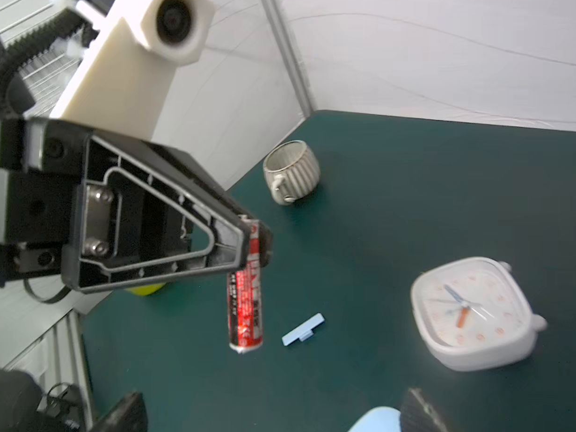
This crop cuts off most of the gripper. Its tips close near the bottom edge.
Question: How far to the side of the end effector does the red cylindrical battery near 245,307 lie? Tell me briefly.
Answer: 0.9 centimetres to the left.

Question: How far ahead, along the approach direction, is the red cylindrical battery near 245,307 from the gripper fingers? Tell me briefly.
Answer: It's 3.8 centimetres.

